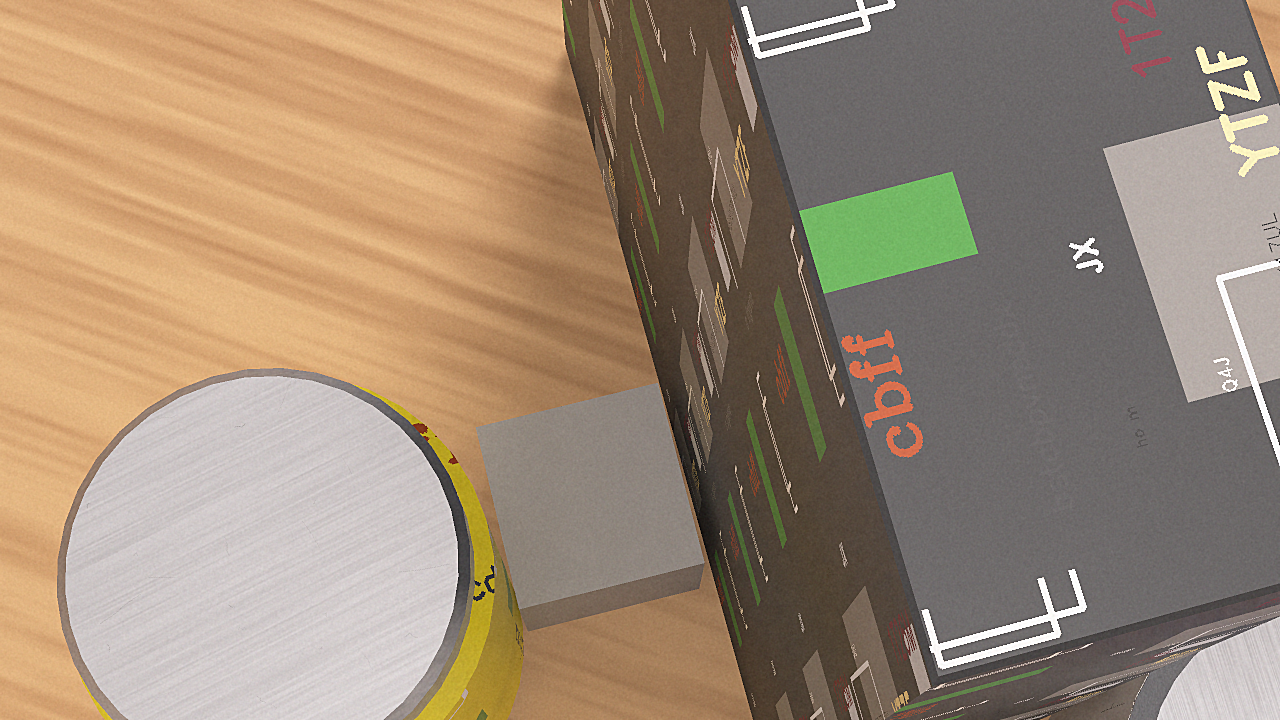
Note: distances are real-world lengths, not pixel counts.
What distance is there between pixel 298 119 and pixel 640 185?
0.141 meters

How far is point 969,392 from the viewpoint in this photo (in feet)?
0.815

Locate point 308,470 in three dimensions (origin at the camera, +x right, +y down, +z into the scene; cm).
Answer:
(-5.9, 2.0, 39.3)

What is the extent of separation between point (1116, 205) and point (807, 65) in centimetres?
3.9

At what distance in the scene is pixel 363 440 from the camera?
39.5 cm

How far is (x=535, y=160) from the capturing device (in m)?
0.551

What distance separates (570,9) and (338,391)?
14.6 centimetres

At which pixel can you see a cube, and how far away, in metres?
(591, 507), 0.488 metres

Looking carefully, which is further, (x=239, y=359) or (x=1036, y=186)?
(x=239, y=359)

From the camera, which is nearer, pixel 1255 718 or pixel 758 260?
pixel 758 260

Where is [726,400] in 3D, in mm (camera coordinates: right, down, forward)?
(15, 7, 385)

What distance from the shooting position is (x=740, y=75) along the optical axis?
10.47 inches

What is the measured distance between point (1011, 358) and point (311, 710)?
178 millimetres

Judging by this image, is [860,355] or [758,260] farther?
[758,260]

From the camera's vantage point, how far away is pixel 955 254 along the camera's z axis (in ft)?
0.827

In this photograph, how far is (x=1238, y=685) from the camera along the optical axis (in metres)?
0.411

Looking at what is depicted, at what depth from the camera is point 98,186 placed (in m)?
0.549

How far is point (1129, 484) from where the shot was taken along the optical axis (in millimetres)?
246
